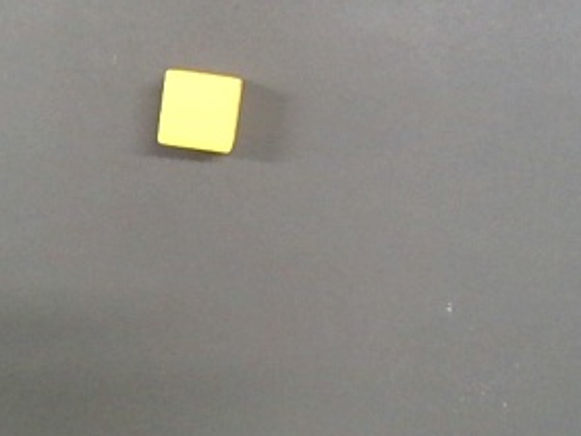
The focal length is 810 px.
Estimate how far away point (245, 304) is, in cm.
60.0
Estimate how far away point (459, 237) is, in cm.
58.9
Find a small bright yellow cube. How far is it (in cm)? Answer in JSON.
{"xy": [202, 102], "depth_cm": 53.9}
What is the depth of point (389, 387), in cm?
60.3
